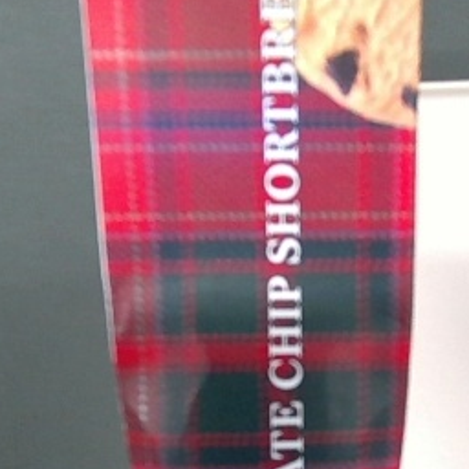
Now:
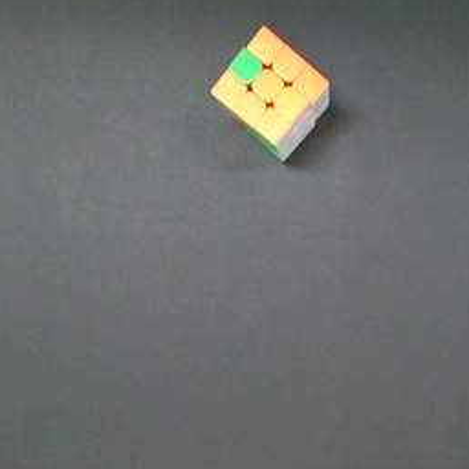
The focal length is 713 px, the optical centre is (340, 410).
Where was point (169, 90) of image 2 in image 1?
out of view
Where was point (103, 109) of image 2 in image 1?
out of view
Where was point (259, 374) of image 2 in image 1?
out of view
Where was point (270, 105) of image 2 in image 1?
out of view
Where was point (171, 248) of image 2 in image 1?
out of view
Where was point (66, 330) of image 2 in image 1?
out of view
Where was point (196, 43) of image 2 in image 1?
out of view
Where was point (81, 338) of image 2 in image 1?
out of view
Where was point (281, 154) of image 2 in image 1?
out of view
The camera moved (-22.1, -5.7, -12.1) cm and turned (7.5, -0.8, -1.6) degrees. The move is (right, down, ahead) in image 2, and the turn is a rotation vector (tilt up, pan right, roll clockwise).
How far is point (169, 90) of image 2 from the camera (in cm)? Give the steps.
Same point in image 1: out of view, so can't triangulate
Depth: about 52.9 cm
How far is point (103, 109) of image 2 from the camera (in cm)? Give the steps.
Same point in image 1: out of view, so can't triangulate
Depth: about 53.2 cm
